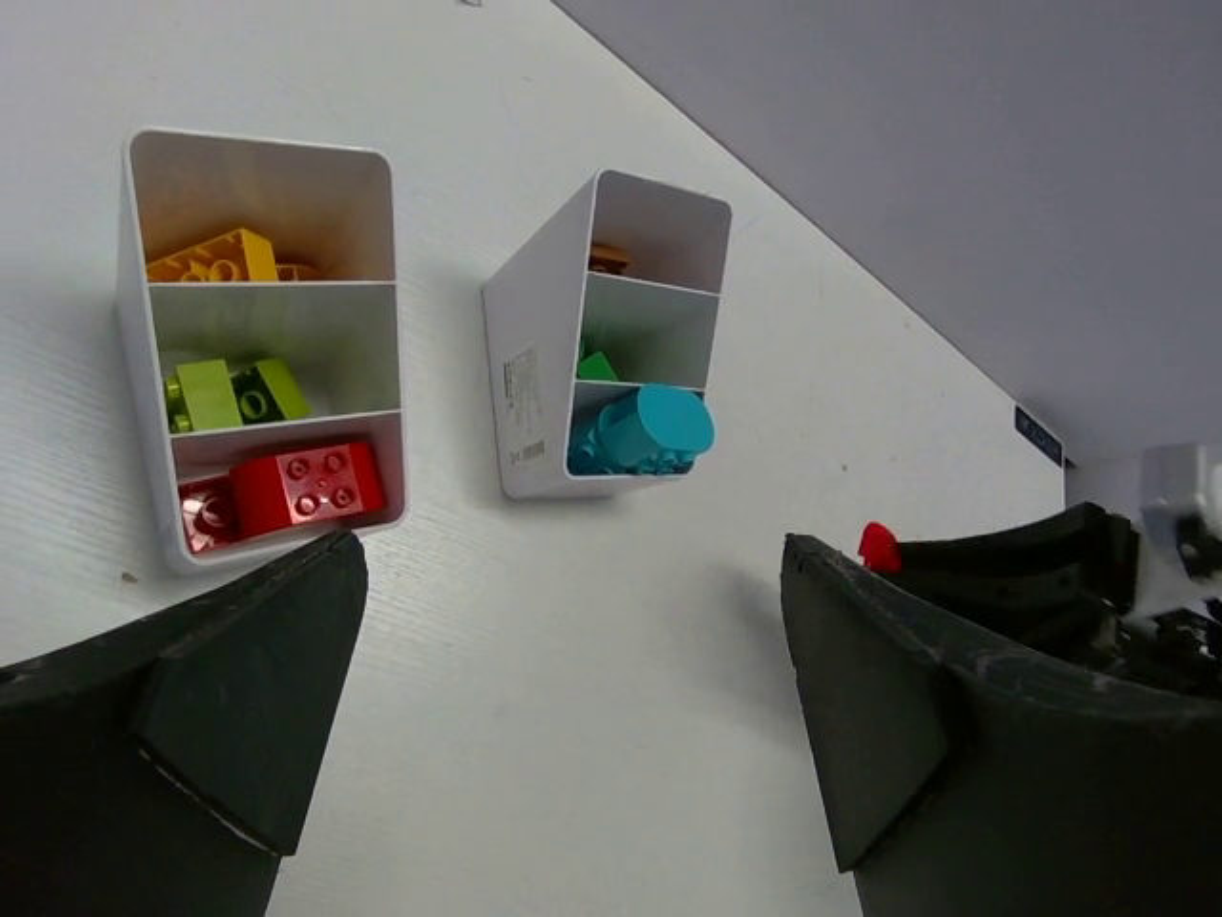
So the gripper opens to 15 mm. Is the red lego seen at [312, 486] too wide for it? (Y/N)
Y
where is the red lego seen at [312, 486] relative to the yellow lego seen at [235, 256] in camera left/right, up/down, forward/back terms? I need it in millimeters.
31 mm right, 99 mm down, 6 mm forward
